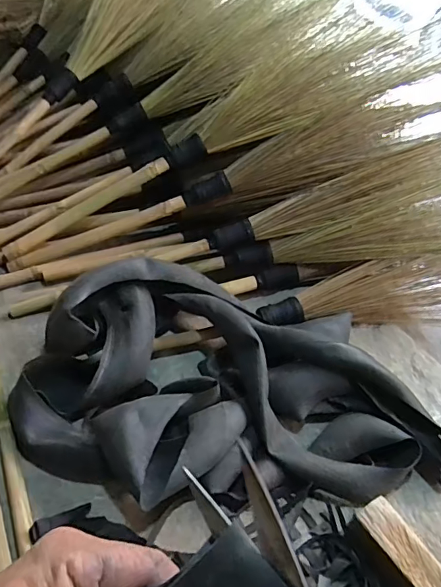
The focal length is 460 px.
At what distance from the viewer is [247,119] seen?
1.121 m

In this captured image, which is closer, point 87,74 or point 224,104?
point 224,104

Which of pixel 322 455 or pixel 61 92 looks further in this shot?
pixel 61 92

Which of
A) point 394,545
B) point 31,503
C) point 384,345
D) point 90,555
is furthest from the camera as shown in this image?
point 384,345

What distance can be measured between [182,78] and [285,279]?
24.70 inches

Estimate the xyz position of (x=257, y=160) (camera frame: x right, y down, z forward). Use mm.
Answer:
(88, -322, 1115)

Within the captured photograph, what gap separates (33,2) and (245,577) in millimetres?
2643

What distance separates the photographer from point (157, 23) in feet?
4.688

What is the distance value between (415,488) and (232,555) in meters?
0.729

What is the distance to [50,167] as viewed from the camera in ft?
4.354

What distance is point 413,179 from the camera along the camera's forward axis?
1.157m

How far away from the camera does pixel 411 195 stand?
1.128m

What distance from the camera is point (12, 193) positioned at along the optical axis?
52.33 inches

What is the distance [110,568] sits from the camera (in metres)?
0.213

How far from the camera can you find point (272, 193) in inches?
45.42

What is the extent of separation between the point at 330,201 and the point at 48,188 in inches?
31.70

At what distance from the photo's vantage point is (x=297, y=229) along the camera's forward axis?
3.695 feet

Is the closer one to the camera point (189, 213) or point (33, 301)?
point (33, 301)

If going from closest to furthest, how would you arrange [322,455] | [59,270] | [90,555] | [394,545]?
[90,555] < [394,545] < [322,455] < [59,270]

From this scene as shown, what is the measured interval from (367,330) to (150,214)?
0.609 meters

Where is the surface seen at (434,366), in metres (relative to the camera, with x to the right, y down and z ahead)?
(0.472, 0.160, 1.019)

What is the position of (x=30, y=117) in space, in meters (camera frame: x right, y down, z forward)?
(-0.595, -0.552, 1.458)

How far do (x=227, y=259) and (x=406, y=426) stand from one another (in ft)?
1.754
